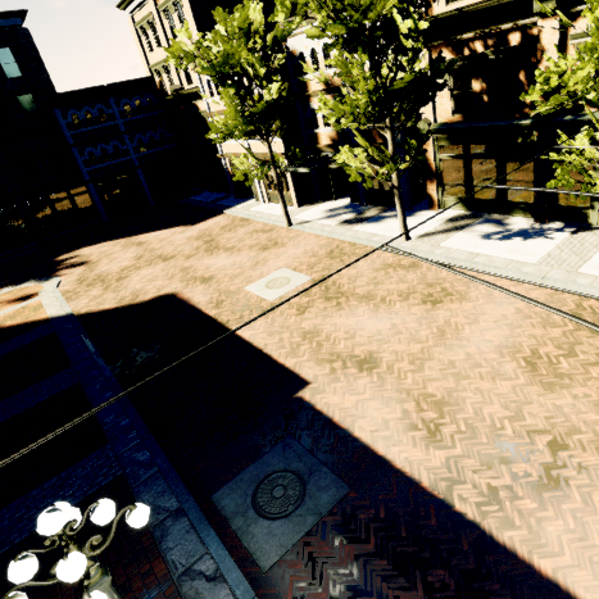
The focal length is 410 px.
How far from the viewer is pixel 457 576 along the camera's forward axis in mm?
6309

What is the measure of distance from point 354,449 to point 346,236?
12.0m

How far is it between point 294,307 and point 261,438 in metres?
5.81

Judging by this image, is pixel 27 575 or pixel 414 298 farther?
pixel 414 298

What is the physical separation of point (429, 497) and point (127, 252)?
22921mm

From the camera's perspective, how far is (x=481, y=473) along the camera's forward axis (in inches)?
299

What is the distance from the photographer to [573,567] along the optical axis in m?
6.03

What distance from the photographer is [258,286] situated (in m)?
16.8

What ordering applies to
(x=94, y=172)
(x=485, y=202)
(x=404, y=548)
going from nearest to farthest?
(x=404, y=548) < (x=485, y=202) < (x=94, y=172)

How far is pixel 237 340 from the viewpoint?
1357 cm

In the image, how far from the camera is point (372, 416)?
30.9 ft

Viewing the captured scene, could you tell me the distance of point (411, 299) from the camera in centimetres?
1328

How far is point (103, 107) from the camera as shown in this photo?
3214 cm

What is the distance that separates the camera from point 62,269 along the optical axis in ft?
82.3

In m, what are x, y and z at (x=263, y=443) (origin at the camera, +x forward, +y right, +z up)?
(9.51, -0.79, -3.22)

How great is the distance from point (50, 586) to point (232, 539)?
326 centimetres

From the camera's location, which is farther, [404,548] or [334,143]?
[334,143]

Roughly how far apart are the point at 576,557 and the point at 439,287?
27.9 ft

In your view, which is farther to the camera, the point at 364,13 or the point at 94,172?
the point at 94,172

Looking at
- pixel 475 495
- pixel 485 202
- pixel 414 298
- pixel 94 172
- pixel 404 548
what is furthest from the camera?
pixel 94 172

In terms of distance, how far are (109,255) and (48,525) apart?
2373 centimetres

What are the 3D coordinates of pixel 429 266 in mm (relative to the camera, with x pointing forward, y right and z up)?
(14981, 4823, 1274)

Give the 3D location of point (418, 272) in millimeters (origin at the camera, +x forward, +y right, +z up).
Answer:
(14731, 4361, 1018)
